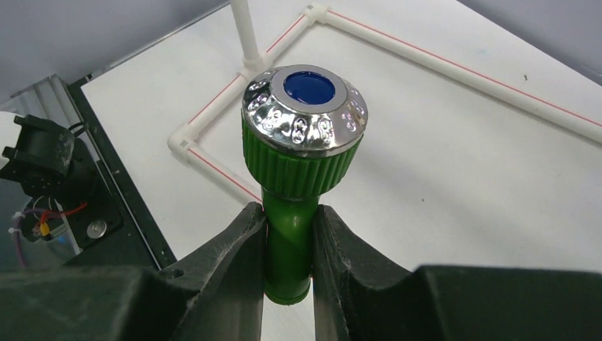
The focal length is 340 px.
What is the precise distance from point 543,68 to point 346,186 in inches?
15.67

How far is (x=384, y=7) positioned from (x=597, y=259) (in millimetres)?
537

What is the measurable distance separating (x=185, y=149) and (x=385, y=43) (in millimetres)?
396

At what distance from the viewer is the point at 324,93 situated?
0.100 m

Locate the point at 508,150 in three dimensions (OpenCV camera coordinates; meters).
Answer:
(0.308, -0.030, 0.504)

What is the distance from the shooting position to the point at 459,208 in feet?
1.549

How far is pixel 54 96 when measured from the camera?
62.7 centimetres

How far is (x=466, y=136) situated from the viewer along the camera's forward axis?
1.708 feet

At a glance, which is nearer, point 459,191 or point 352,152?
point 352,152

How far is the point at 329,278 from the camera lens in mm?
92

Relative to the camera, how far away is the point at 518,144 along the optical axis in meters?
0.508

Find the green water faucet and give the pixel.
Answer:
(302, 135)

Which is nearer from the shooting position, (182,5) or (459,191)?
(459,191)

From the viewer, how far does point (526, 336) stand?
0.101 ft

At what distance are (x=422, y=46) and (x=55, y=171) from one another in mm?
609

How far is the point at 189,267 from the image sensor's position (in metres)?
0.076

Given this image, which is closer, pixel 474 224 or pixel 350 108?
pixel 350 108

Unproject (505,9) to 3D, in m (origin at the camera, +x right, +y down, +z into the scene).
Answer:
(0.370, -0.293, 0.610)
